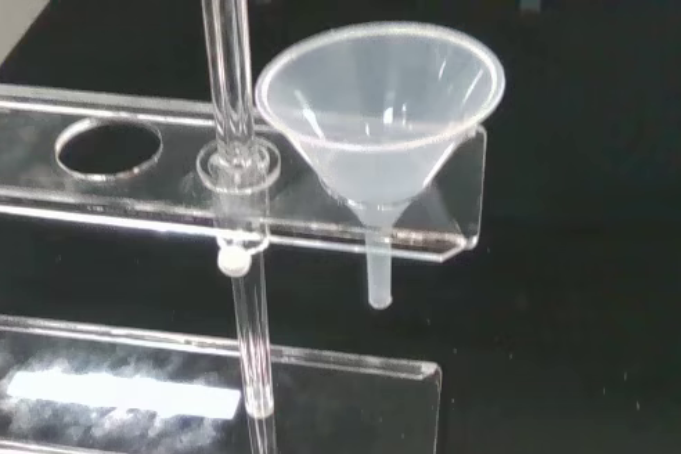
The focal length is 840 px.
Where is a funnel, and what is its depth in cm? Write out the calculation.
Position in the image: (377, 100)
Edge pixels: (257, 82), (432, 177)
Span in pixels = sqrt((432 - 257)^2 + (177 - 82)^2) = 199 px
Real span ≈ 7.6 cm
Distance = focal length * real span / span in pixels = 840 * 7.6 / 199 = 32.1 cm
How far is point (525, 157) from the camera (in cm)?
63.2
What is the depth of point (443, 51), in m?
0.324
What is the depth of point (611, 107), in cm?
66.7
